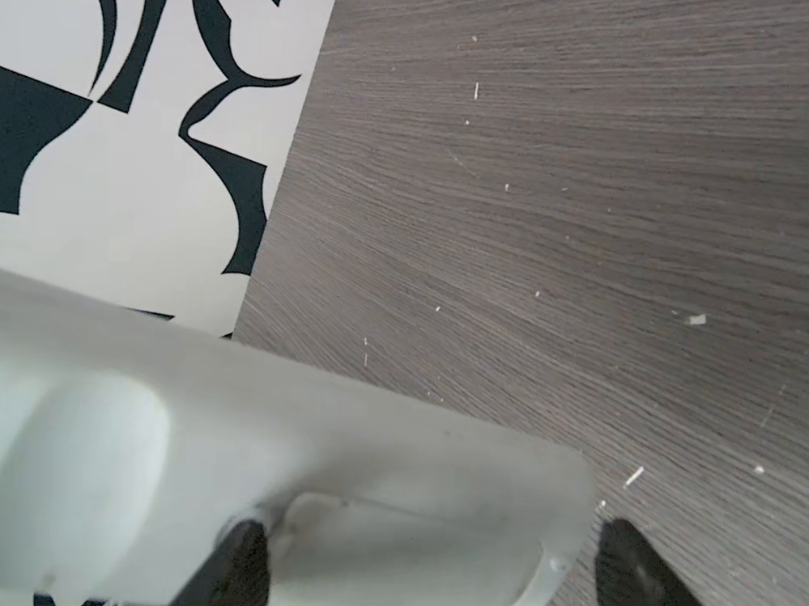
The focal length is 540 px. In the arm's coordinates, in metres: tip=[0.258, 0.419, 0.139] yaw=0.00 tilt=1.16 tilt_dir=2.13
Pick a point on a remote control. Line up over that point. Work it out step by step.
Remote control: pixel (198, 434)
Where the gripper would land: (566, 535)
Gap right in the picture ≈ -0.013 m
Gap up in the picture ≈ 0.017 m
Picture right, in the arm's axes = (cos(yaw), sin(yaw)) = (cos(0.00), sin(0.00)) = (1.000, 0.000)
Picture up, in the arm's axes = (-sin(yaw), cos(yaw)) = (0.000, 1.000)
Move = gap right * picture right + gap up * picture up = -0.013 * (1.000, 0.000) + 0.017 * (0.000, 1.000) = (-0.013, 0.017) m
New position = tip + move = (0.258, 0.419) + (-0.013, 0.017) = (0.245, 0.436) m
Length of the move = sqrt((-0.013)^2 + 0.017^2) = 0.021 m
Already lined up (within 0.02 m)? 0.021 >= 0.02, so no
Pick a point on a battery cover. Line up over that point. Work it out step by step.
Battery cover: pixel (383, 523)
Where the gripper would land: (566, 535)
Gap right in the picture ≈ -0.012 m
Gap up in the picture ≈ 0.004 m
Picture right, in the arm's axes = (cos(yaw), sin(yaw)) = (cos(0.00), sin(0.00)) = (1.000, 0.000)
Picture up, in the arm's axes = (-sin(yaw), cos(yaw)) = (0.000, 1.000)
Move = gap right * picture right + gap up * picture up = -0.012 * (1.000, 0.000) + 0.004 * (0.000, 1.000) = (-0.012, 0.004) m
New position = tip + move = (0.258, 0.419) + (-0.012, 0.004) = (0.246, 0.423) m
Length of the move = sqrt((-0.012)^2 + 0.004^2) = 0.013 m
Already lined up (within 0.02 m)? 0.013 < 0.02, so yes
